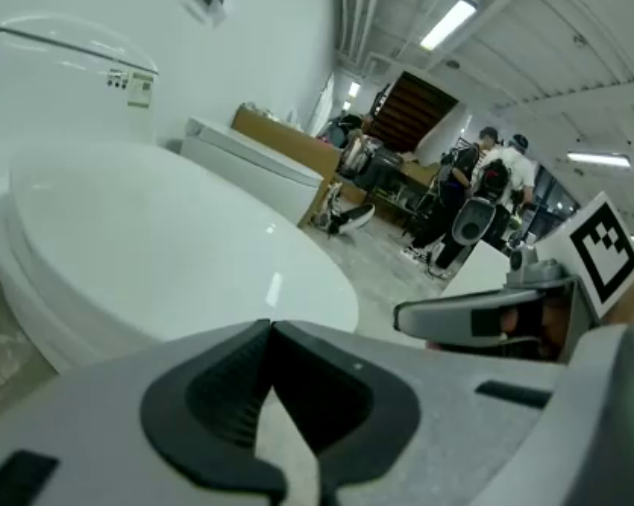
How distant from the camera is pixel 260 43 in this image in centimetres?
107.7

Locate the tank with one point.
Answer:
(44, 78)

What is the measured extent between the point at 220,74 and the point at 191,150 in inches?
21.22

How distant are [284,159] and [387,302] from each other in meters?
1.027

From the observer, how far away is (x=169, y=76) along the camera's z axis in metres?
0.615

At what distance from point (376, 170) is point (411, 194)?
732 millimetres

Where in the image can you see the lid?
(167, 246)

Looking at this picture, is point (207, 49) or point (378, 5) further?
point (378, 5)

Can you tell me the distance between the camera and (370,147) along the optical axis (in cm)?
404.4

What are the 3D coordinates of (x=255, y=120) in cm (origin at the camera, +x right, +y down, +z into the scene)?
(-40.6, -91.7, 135.9)

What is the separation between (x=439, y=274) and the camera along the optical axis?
7.949ft

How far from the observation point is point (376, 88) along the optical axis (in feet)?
14.172

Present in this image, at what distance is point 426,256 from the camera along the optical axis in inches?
105.10

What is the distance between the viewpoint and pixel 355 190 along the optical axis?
4.006m

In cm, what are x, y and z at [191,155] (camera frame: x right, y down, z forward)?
(-54.7, -42.3, 83.9)

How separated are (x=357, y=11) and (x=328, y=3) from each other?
519mm

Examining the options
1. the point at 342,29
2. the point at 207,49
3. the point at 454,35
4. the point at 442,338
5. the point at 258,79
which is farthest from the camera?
the point at 342,29

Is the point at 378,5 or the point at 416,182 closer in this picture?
the point at 378,5

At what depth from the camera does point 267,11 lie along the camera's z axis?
92.0 centimetres
